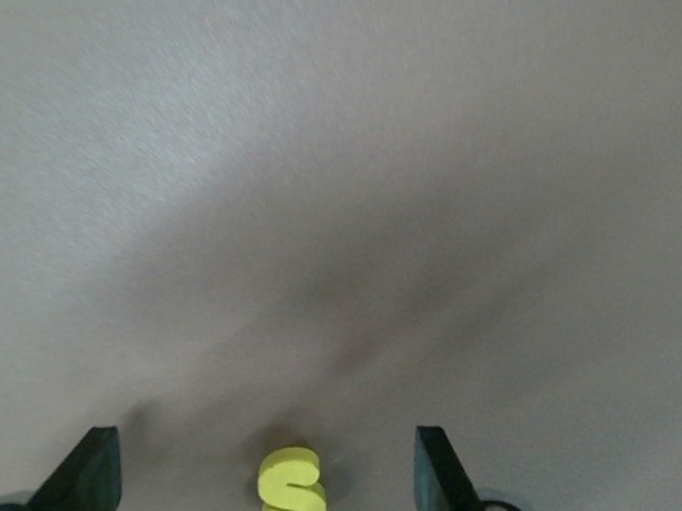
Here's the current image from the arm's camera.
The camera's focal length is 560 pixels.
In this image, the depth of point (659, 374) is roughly 18.3 centimetres.
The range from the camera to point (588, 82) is 16.8 centimetres.
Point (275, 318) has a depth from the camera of 16.7 centimetres.
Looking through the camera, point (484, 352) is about 17.5 centimetres away.
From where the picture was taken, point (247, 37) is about 15.6 centimetres away.
